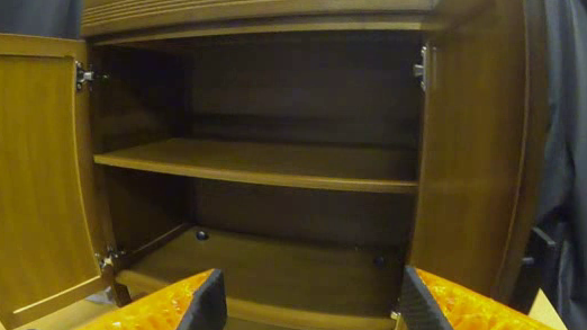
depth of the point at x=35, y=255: 18.2 inches.
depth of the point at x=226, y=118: 31.9 inches.
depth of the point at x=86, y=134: 21.9 inches.
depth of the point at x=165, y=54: 28.4 inches.
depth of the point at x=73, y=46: 19.1 inches.
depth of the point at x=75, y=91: 20.3 inches.
